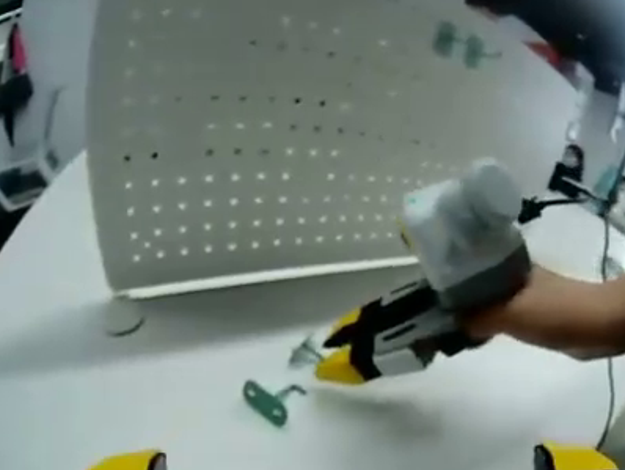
1. Range to the spot at (272, 414)? Use centimetres.
22.1 cm
2. please estimate depth for the spot at (154, 293)
Use centimetres.
33.8 cm
3. Compute the depth of the spot at (445, 411) in camera coordinates. Use centimetres.
24.9 cm
4. From where the camera stands, is the spot at (550, 260) or the spot at (583, 293) closer?
The spot at (583, 293)
5. Could you tell me how far apart the spot at (445, 411) and the spot at (583, 293) really are? Use centimetres.
16.6 cm
6. Please compute the straight-line distance between the spot at (154, 293) and the spot at (272, 414). Use centimetres.
19.9 cm
